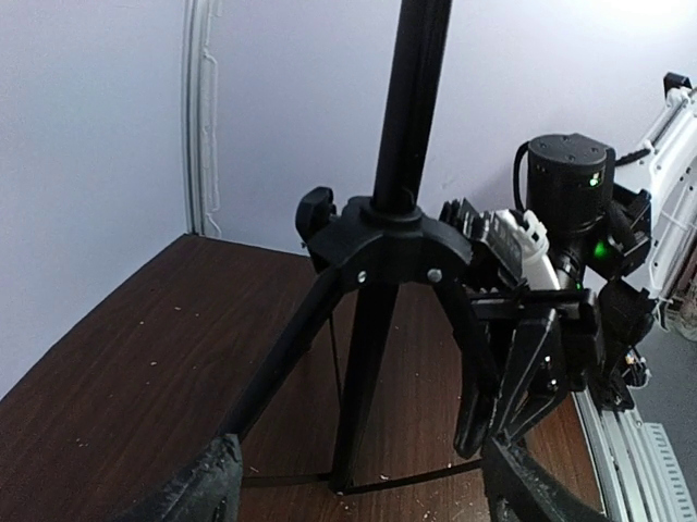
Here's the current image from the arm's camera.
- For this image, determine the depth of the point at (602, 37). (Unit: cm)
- 43.7 cm
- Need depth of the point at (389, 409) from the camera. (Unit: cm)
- 38.9 cm
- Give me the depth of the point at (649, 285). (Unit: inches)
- 14.3 in
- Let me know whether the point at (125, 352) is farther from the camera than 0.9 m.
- No
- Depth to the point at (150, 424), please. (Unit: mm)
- 318 mm
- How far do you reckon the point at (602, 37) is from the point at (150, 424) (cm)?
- 85.1 cm
